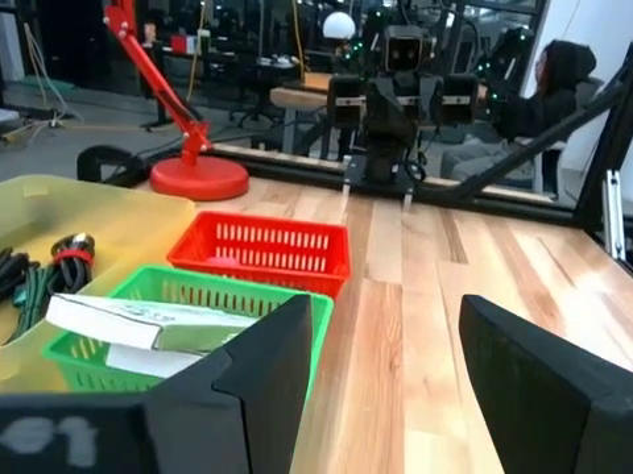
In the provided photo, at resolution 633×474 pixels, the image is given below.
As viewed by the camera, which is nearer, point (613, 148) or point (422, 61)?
point (422, 61)

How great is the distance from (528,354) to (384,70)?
0.529 m

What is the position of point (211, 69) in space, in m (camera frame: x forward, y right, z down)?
(3.728, -0.883, -1.431)

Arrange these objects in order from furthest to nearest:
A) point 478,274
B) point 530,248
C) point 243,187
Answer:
point 243,187 → point 530,248 → point 478,274

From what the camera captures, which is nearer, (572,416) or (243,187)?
(572,416)

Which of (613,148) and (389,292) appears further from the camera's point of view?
(613,148)

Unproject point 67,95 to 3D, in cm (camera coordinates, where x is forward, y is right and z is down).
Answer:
(426.4, -235.7, -135.1)

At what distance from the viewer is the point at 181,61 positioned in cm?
374.7

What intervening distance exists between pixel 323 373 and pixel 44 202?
1.150ft

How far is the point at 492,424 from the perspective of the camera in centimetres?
8.5

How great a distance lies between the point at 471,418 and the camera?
29.9 cm

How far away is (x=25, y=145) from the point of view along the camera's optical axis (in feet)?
10.284

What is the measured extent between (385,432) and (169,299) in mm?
188

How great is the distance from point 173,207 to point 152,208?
2.3 centimetres

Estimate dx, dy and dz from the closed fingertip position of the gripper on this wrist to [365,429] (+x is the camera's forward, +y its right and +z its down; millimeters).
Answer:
(176, 14, 110)

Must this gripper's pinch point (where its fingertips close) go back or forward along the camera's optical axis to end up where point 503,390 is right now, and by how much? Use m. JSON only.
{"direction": "back", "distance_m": 0.028}

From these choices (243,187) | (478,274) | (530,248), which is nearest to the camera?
(478,274)

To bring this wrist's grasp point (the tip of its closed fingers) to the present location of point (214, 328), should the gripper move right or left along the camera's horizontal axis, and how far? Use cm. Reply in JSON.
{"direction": "left", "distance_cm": 7.3}

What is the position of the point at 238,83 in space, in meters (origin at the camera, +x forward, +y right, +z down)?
(3.747, -0.665, -1.319)

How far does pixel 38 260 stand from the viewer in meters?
0.437

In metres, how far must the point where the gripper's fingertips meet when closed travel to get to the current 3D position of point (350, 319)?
0.295

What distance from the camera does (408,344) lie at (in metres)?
0.371

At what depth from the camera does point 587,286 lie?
502mm

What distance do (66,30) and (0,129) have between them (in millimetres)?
1324

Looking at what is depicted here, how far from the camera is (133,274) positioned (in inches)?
12.74

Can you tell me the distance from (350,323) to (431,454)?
0.145 m

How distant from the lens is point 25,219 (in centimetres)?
46.6
